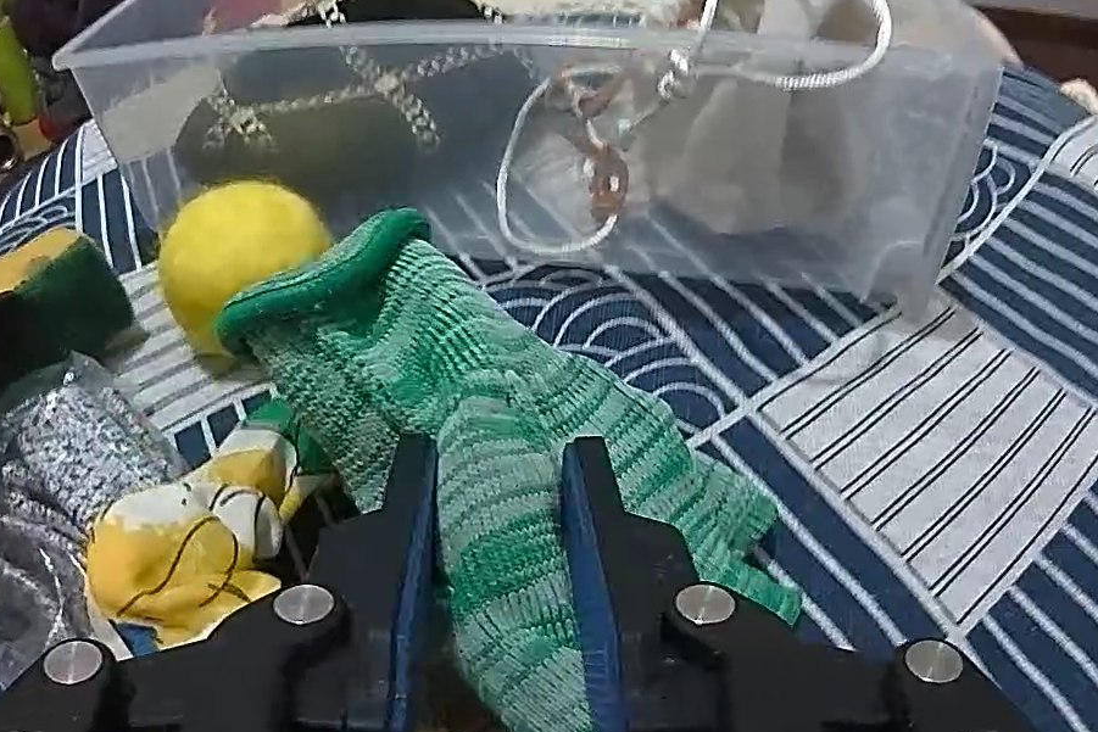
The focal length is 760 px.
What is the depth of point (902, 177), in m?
0.154
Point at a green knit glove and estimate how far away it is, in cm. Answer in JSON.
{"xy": [479, 412], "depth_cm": 12.1}
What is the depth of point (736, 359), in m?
0.176
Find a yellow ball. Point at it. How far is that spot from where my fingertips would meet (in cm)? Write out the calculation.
Where the fingertips would meet: pixel (498, 491), depth ≈ 12.9 cm
Yellow ball: pixel (241, 253), depth ≈ 17.8 cm
Ahead = object depth − fingertip depth = 17.8 − 12.9 = 4.9 cm
Right of the fingertips ≈ -6.2 cm
Down from the fingertips ≈ -4.4 cm
Distance = √(ahead² + right² + down²) = √(4.9² + (-6.2)² + (-4.4)²) = 9.0 cm
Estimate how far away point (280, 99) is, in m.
0.184
